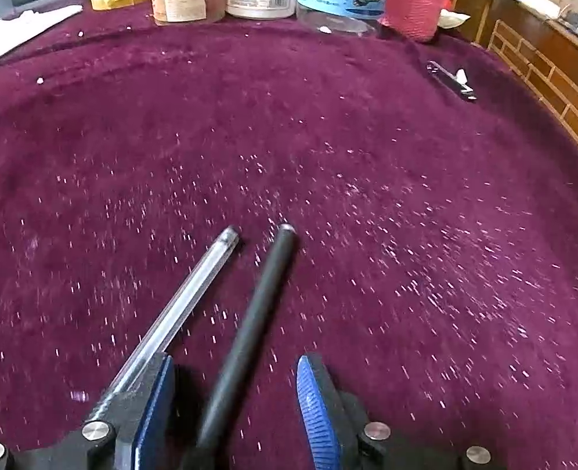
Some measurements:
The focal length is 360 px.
[INFO] greater camera distance (point column 158, row 321, point column 143, row 254): point column 143, row 254
[INFO] farther item, point column 14, row 232 vs point column 408, row 130: point column 408, row 130
[INFO] distance between point column 408, row 130 and point column 14, row 232 (inches): 10
[INFO] farther from viewpoint point column 142, row 334 vs point column 387, row 54: point column 387, row 54
[INFO] point column 455, row 176 z distance from camera (inches): 8
[INFO] true distance point column 142, row 334 to point column 387, row 54 (inches): 13
